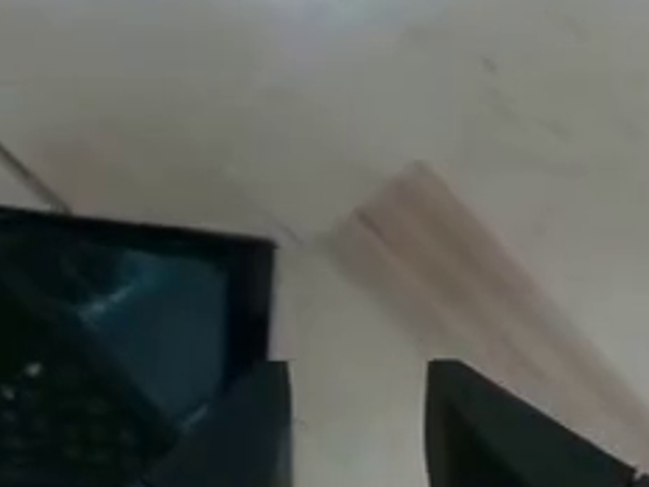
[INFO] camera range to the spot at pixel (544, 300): 12.1 centimetres
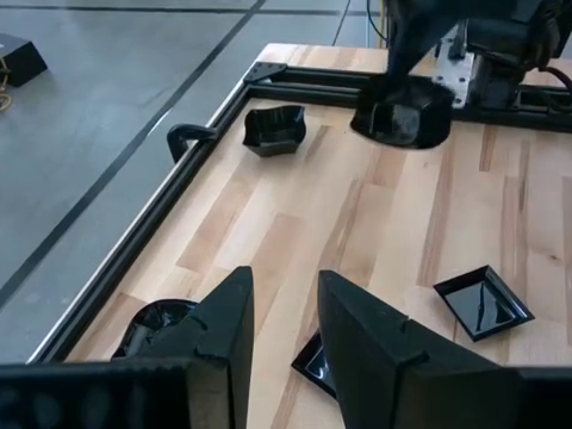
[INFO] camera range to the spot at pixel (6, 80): 252.5 centimetres
